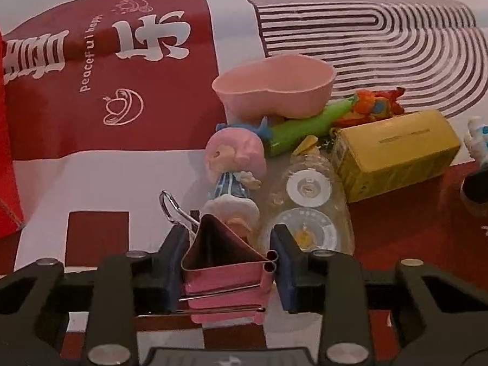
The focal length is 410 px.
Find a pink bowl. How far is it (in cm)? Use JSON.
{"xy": [274, 89], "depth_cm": 24.6}
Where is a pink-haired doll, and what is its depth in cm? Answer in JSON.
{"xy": [236, 159], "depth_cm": 19.7}
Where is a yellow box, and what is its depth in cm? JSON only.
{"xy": [396, 151], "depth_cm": 19.9}
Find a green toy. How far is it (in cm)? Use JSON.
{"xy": [309, 124], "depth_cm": 23.1}
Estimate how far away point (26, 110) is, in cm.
25.8
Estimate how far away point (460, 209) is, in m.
0.206
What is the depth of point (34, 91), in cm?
27.0
